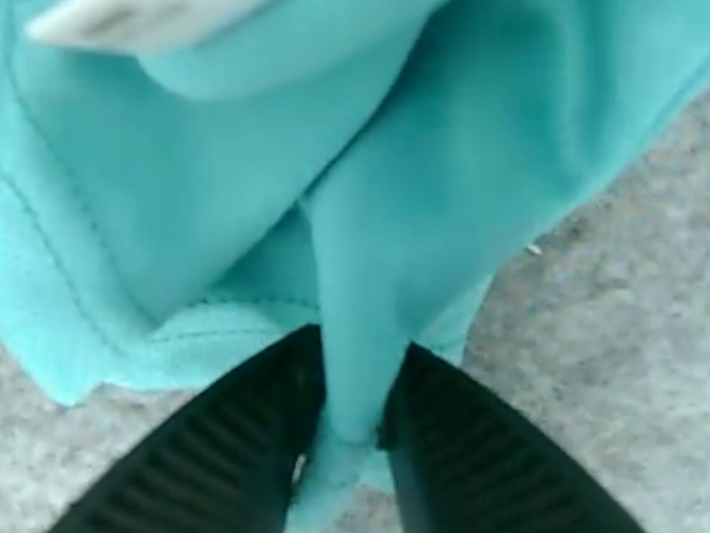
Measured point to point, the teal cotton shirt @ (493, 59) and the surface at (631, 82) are 1.9 cm apart.
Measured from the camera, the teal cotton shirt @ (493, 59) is 10.5 cm away.
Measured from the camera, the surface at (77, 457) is 16.8 cm away.
